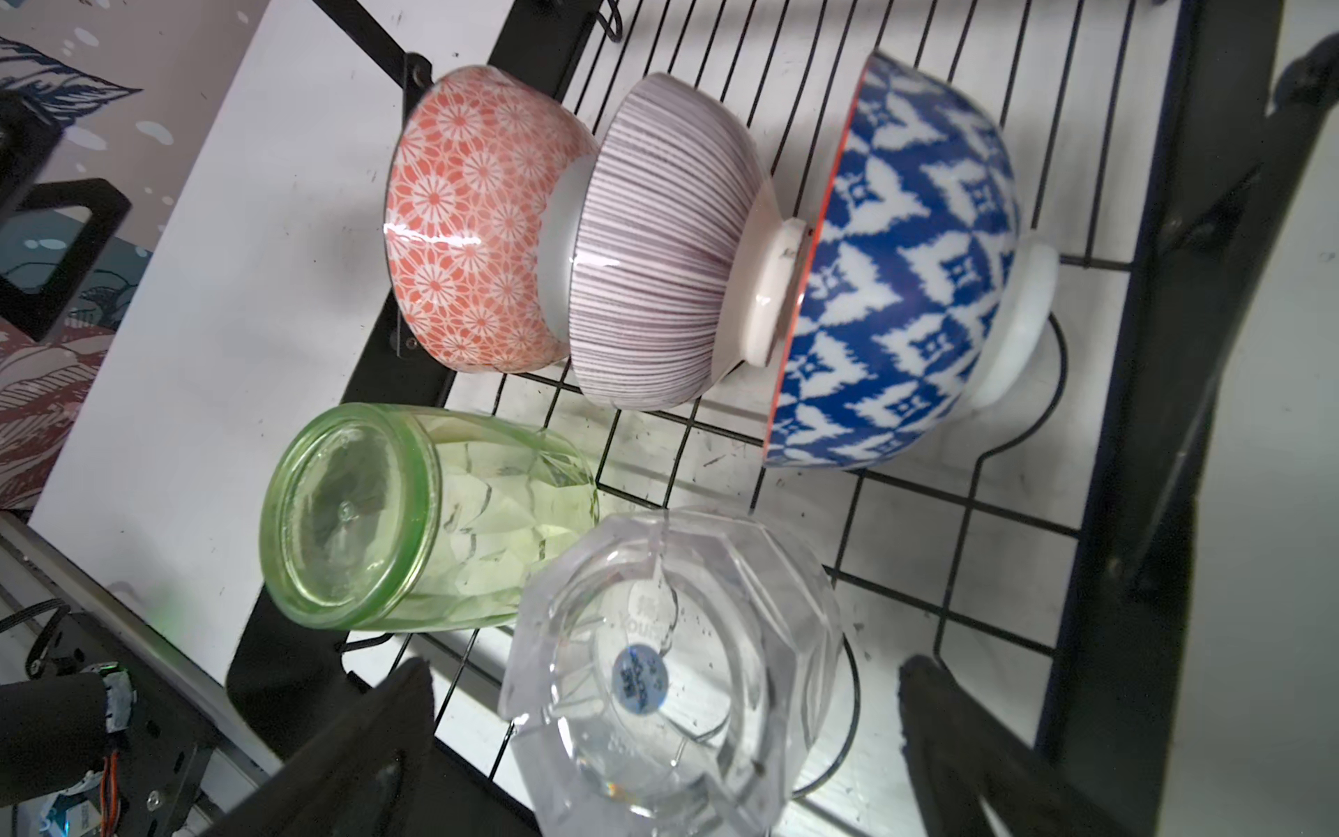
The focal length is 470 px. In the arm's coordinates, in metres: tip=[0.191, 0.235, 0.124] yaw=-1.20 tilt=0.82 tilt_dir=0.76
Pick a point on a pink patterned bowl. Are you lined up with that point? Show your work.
Pink patterned bowl: pixel (495, 155)
Where the gripper would land if lowered straight down: (766, 614)
Gap right in the picture: about -0.059 m
Gap up in the picture: about 0.142 m
Picture right, in the arm's axes = (cos(yaw), sin(yaw)) = (cos(-1.20), sin(-1.20)) = (0.362, -0.932)
Picture up, in the arm's axes = (-sin(yaw), cos(yaw)) = (0.932, 0.362)
Move = gap right * picture right + gap up * picture up = -0.059 * (0.362, -0.932) + 0.142 * (0.932, 0.362) = (0.111, 0.106) m
New position = tip + move = (0.191, 0.235) + (0.111, 0.106) = (0.302, 0.341) m
Distance to move = sqrt(0.111^2 + 0.106^2) = 0.153 m
Lined up (within 0.02 m)? 0.153 >= 0.02, so no
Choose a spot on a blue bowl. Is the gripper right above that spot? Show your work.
Blue bowl: pixel (904, 277)
Where the gripper would land if lowered straight down: (766, 614)
Gap right in the picture: about 0.054 m
Gap up in the picture: about 0.076 m
Picture right, in the arm's axes = (cos(yaw), sin(yaw)) = (cos(-1.20), sin(-1.20)) = (0.362, -0.932)
Picture up, in the arm's axes = (-sin(yaw), cos(yaw)) = (0.932, 0.362)
Move = gap right * picture right + gap up * picture up = 0.054 * (0.362, -0.932) + 0.076 * (0.932, 0.362) = (0.090, -0.023) m
New position = tip + move = (0.191, 0.235) + (0.090, -0.023) = (0.281, 0.212) m
Distance to move = sqrt(0.090^2 + (-0.023)^2) = 0.093 m
Lined up (within 0.02 m)? 0.093 >= 0.02, so no
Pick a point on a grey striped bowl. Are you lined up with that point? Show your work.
Grey striped bowl: pixel (676, 181)
Where the gripper would land if lowered straight down: (766, 614)
Gap right in the picture: about 0.003 m
Gap up in the picture: about 0.116 m
Picture right, in the arm's axes = (cos(yaw), sin(yaw)) = (cos(-1.20), sin(-1.20)) = (0.362, -0.932)
Picture up, in the arm's axes = (-sin(yaw), cos(yaw)) = (0.932, 0.362)
Move = gap right * picture right + gap up * picture up = 0.003 * (0.362, -0.932) + 0.116 * (0.932, 0.362) = (0.109, 0.039) m
New position = tip + move = (0.191, 0.235) + (0.109, 0.039) = (0.300, 0.274) m
Distance to move = sqrt(0.109^2 + 0.039^2) = 0.116 m
Lined up (within 0.02 m)? 0.116 >= 0.02, so no
